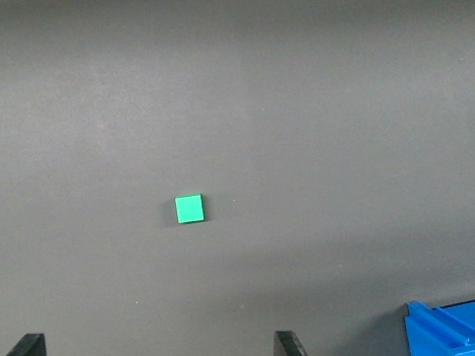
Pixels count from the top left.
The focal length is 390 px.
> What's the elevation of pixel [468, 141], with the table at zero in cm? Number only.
0.0
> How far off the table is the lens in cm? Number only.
57.4
